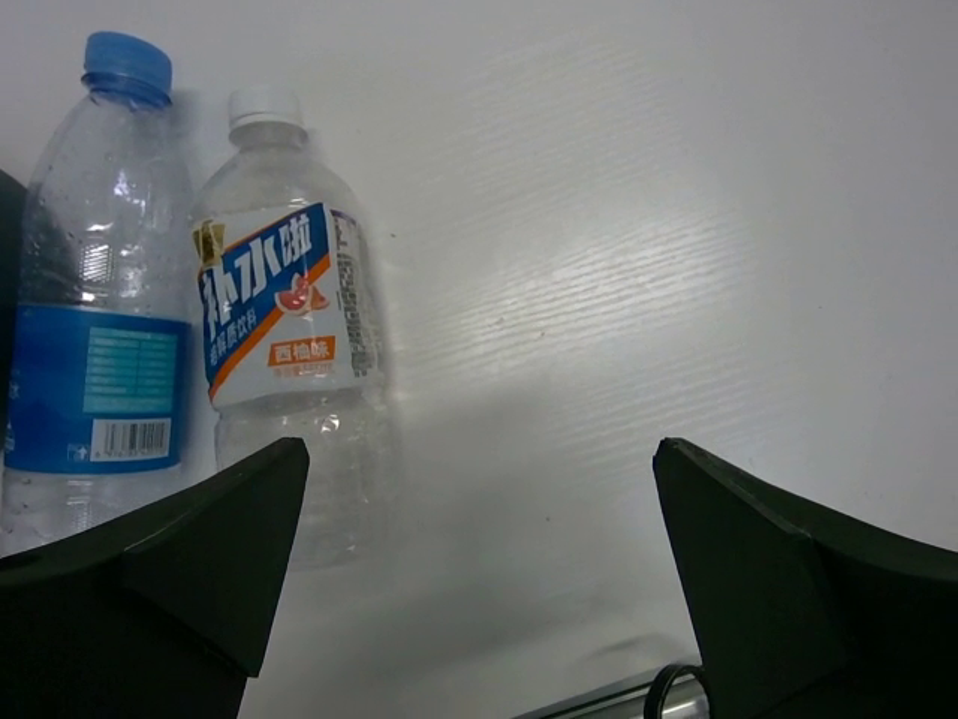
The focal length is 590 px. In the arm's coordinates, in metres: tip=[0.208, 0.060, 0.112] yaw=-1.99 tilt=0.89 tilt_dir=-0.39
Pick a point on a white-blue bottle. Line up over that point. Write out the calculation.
White-blue bottle: pixel (98, 378)
Going straight down, the gripper lands at: (493, 422)
Offset right in the image ≈ -0.149 m
Offset up in the image ≈ 0.021 m
Image right, in the arm's axes = (cos(yaw), sin(yaw)) = (cos(-1.99), sin(-1.99)) = (-0.407, -0.913)
Image up, in the arm's axes = (-sin(yaw), cos(yaw)) = (0.913, -0.407)
Move = offset right × image right + offset up × image up = -0.149 × (-0.407, -0.913) + 0.021 × (0.913, -0.407) = (0.080, 0.127) m
Goal = tip + move = (0.208, 0.060) + (0.080, 0.127) = (0.288, 0.187) m
Length of the move = √(0.080² + 0.127²) = 0.150 m
Lined up already (within 0.02 m)? 0.150 ≥ 0.02, so no
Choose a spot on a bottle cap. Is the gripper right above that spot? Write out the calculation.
Bottle cap: pixel (114, 53)
Going straight down, the gripper lands at: (493, 422)
Offset right in the image ≈ -0.152 m
Offset up in the image ≈ 0.154 m
Image right, in the arm's axes = (cos(yaw), sin(yaw)) = (cos(-1.99), sin(-1.99)) = (-0.407, -0.913)
Image up, in the arm's axes = (-sin(yaw), cos(yaw)) = (0.913, -0.407)
Move = offset right × image right + offset up × image up = -0.152 × (-0.407, -0.913) + 0.154 × (0.913, -0.407) = (0.202, 0.076) m
Goal = tip + move = (0.208, 0.060) + (0.202, 0.076) = (0.410, 0.136) m
Length of the move = √(0.202² + 0.076²) = 0.216 m
Lined up (within 0.02 m)? 0.216 ≥ 0.02, so no
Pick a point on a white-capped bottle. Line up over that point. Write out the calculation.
White-capped bottle: pixel (291, 322)
Going straight down, the gripper lands at: (493, 422)
Offset right in the image ≈ -0.073 m
Offset up in the image ≈ 0.041 m
Image right, in the arm's axes = (cos(yaw), sin(yaw)) = (cos(-1.99), sin(-1.99)) = (-0.407, -0.913)
Image up, in the arm's axes = (-sin(yaw), cos(yaw)) = (0.913, -0.407)
Move = offset right × image right + offset up × image up = -0.073 × (-0.407, -0.913) + 0.041 × (0.913, -0.407) = (0.067, 0.050) m
Goal = tip + move = (0.208, 0.060) + (0.067, 0.050) = (0.275, 0.110) m
Length of the move = √(0.067² + 0.050²) = 0.084 m
Lined up already (within 0.02 m)? 0.084 ≥ 0.02, so no
